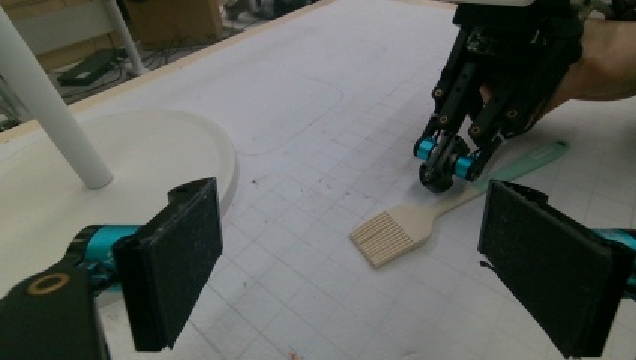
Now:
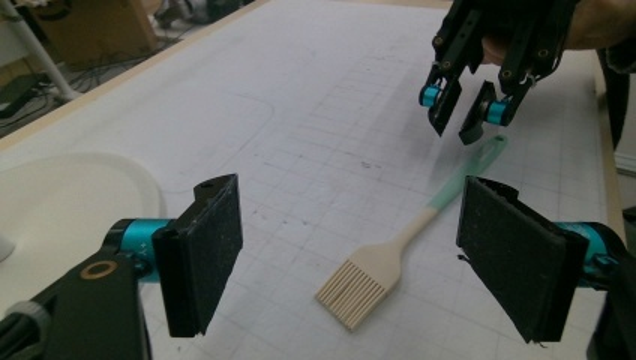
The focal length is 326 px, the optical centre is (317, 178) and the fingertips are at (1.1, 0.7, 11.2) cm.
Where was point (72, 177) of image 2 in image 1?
[160, 128]
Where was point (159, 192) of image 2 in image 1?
[235, 152]
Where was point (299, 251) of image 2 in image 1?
[360, 220]
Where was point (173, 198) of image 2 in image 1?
[245, 159]
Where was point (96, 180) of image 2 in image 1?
[181, 134]
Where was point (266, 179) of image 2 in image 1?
[332, 154]
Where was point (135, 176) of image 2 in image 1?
[215, 134]
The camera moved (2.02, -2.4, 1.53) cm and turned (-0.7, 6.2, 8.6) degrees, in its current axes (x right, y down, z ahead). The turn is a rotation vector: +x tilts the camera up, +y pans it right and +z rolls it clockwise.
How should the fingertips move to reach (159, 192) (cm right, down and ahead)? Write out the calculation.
Same point in image 1: (235, 152)
Lens distortion: small
With the camera's turn undone = (235, 152) rotated by (0.7, -6.2, -8.6) degrees = (193, 163)
Disparity in x = 193 − 159 = 34 px
Pixels from centre = 193 − 317 = -124 px
Depth = (focal length × move right − pixels from centre × move ahead) ÷ disparity = (326 × 2.02 − (-124) × 1.53) ÷ 34 = (658.52 − (-189.72)) ÷ 34 = 848.24 ÷ 34 = 24.9 cm
Right of the camera = (x − centre x) × depth ÷ focal length = (159 − 317) × 24.9 ÷ 326 = -12.1 cm
Down from the camera = (y − centre y) × depth ÷ focal length = (192 − 178) × 24.9 ÷ 326 = 1.1 cm
From the fingertips = (right, down, depth) − fingertips = (-12.1, 1.1, 24.9) − (1.1, 0.7, 11.2) = (-13.2, 0.4, 13.7) cm
Would closing now pinch that exact spot? no
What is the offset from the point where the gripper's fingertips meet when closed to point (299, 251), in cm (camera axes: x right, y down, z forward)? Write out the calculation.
Same point in image 1: (360, 220)
Lens distortion: small
With the camera's turn undone = (360, 220) rotated by (0.7, -6.2, -8.6) degrees = (330, 211)
Disparity in y = 211 − 251 = -40 px
Pixels from centre = 211 − 178 = 33 px
Depth = (focal length × move down − pixels from centre × move ahead) ÷ disparity = (326 × (-2.4) − 33 × 1.53) ÷ (-40) = (-782.4 − 50.49) ÷ (-40) = -832.89 ÷ (-40) = 20.8 cm
Right of the camera = (x − centre x) × depth ÷ focal length = (299 − 317) × 20.8 ÷ 326 = -1.1 cm
Down from the camera = (y − centre y) × depth ÷ focal length = (251 − 178) × 20.8 ÷ 326 = 4.7 cm
From the fingertips = (right, down, depth) − fingertips = (-1.1, 4.7, 20.8) − (1.1, 0.7, 11.2) = (-2.2, 4.0, 9.6) cm
Would closing now pinch that exact spot? no
